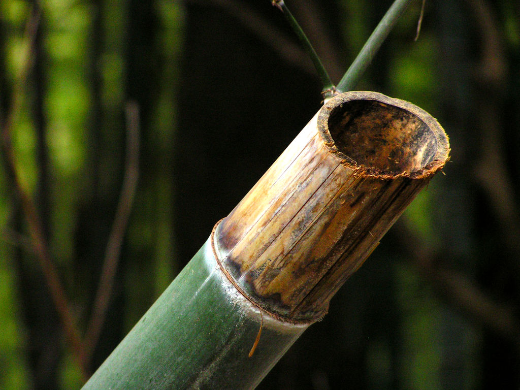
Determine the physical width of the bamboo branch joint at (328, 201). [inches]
3.2 in.

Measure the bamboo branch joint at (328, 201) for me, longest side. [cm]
16.2 cm.

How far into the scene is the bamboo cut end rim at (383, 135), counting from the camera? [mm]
491 mm.

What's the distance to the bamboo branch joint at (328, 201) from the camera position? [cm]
45.3 cm.

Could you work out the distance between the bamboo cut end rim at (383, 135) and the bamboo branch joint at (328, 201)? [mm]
70 mm.

